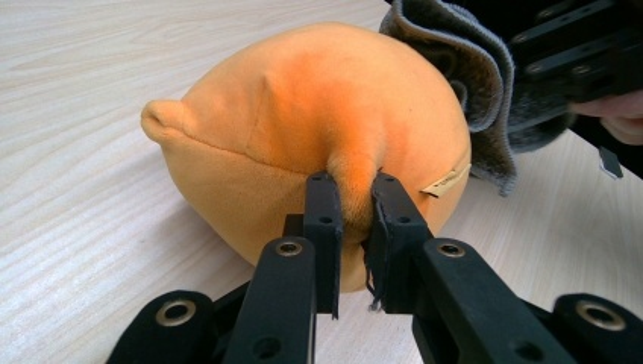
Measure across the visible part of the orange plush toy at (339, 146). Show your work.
Actual size: about 11.3 cm
Endpoints: (209, 223), (447, 83)
Size in pixels = sqrt((447 - 209)^2 + (223 - 83)^2) = 276 px
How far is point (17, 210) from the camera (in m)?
0.15
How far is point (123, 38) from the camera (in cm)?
24.0
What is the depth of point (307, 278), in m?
0.06
